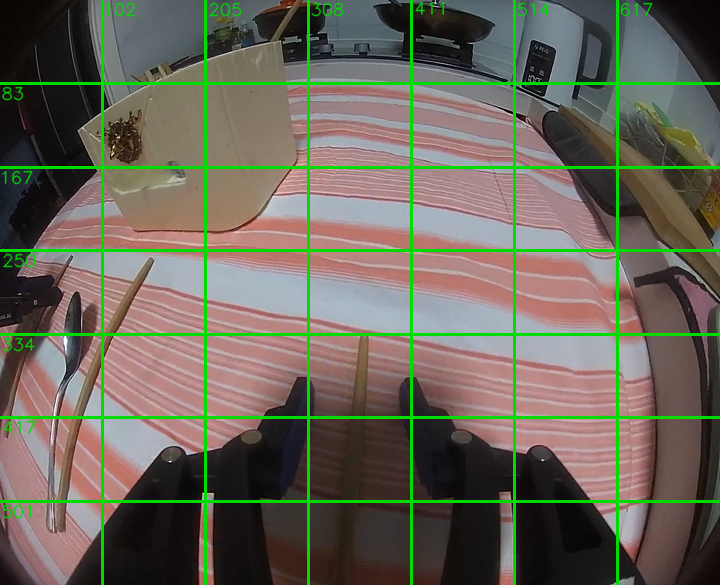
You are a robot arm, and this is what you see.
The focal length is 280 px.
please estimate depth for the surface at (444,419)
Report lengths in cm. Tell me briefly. Roughly 8.3 centimetres from the viewpoint.
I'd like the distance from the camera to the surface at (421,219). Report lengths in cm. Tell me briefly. Somewhere near 17.9 centimetres.
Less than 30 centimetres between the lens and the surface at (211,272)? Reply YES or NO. YES
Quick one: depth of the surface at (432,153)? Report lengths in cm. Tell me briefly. It's roughly 23.5 centimetres from the lens.
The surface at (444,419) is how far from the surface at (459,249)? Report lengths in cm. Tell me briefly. Somewhere around 11.6 centimetres.
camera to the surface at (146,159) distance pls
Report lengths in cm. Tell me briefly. I'd say 12.4 centimetres.
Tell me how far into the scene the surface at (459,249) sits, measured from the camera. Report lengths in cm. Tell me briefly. Around 16.4 centimetres.
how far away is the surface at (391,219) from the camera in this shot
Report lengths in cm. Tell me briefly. Roughly 17.9 centimetres.
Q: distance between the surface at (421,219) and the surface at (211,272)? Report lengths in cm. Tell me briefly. Estimated: 14.4 centimetres.
